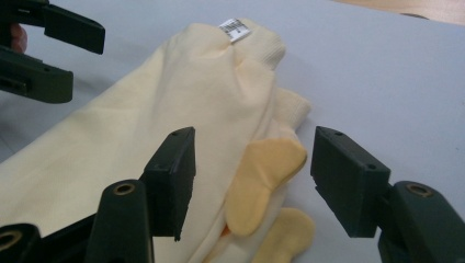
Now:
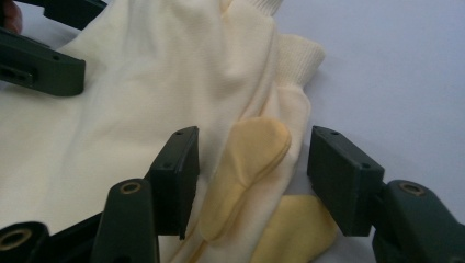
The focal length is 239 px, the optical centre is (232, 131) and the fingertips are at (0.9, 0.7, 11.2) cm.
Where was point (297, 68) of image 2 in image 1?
[292, 116]
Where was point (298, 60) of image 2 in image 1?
[293, 111]
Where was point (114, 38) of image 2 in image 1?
[150, 84]
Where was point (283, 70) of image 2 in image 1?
[282, 116]
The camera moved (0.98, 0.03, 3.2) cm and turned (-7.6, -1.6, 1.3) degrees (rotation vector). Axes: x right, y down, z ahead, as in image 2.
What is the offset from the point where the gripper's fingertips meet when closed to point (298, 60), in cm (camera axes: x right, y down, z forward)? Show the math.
Same point in image 1: (293, 111)
Lens distortion: small
Without the rotation = (293, 111) rotated by (7.6, 1.6, -1.3) degrees = (301, 77)
Parallax in y = 77 - 60 = 17 px
Pixels from centre = 77 - 131 = -54 px
Depth = (focal length * move down - pixels from centre * move ahead) / parallax = (239 * 0.03 - (-54) * 3.2) / 17 = (7.17 - (-172.8)) / 17 = 179.97 / 17 = 10.6 cm
Right of the camera = (x - centre x) * depth / focal length = (298 - 232) * 10.6 / 239 = 2.9 cm
Down from the camera = (y - centre y) * depth / focal length = (60 - 131) * 10.6 / 239 = -3.1 cm
From the fingertips = (right, down, depth) - fingertips = (2.9, -3.1, 10.6) - (0.9, 0.7, 11.2) = (2.0, -3.8, -0.6) cm
Between the fingers? no
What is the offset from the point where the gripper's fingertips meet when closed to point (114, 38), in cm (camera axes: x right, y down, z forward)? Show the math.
Same point in image 1: (150, 84)
Lens distortion: small
Without the rotation = (150, 84) rotated by (7.6, 1.6, -1.3) degrees = (153, 52)
Parallax in x = 153 - 114 = 39 px
Pixels from centre = 153 - 232 = -79 px
Depth = (focal length * move right - pixels from centre * move ahead) / parallax = (239 * 0.98 - (-79) * 3.2) / 39 = (234.22 - (-252.8)) / 39 = 487.02 / 39 = 12.5 cm
Right of the camera = (x - centre x) * depth / focal length = (114 - 232) * 12.5 / 239 = -6.2 cm
Down from the camera = (y - centre y) * depth / focal length = (38 - 131) * 12.5 / 239 = -4.9 cm
From the fingertips = (right, down, depth) - fingertips = (-6.2, -4.9, 12.5) - (0.9, 0.7, 11.2) = (-7.1, -5.6, 1.3) cm
Between the fingers? no
